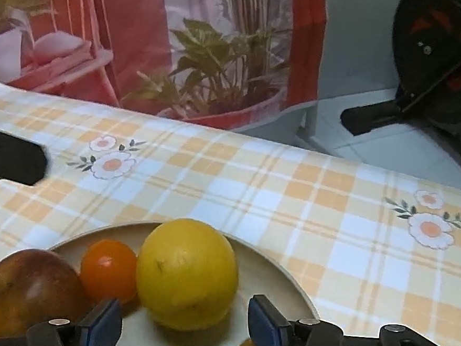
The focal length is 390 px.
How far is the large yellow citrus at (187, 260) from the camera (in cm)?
19.8
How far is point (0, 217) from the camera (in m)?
0.31
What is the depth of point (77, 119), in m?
0.41
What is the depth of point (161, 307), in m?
0.19
